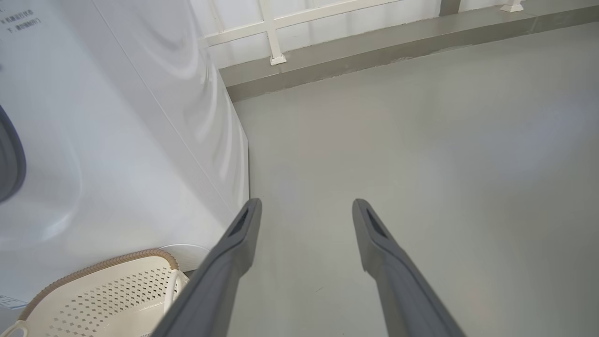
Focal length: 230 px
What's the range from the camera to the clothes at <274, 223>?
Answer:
Clothes not found.
